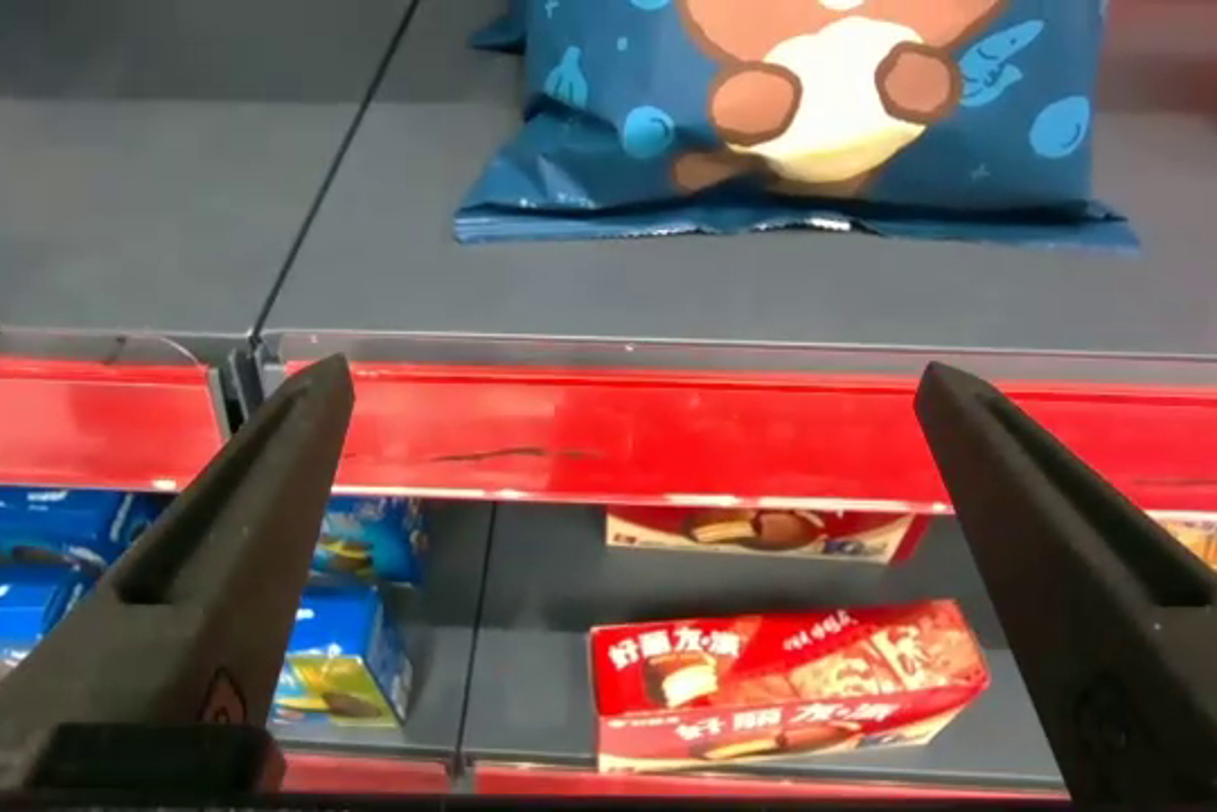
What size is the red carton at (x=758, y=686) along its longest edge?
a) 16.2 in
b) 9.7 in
b) 9.7 in
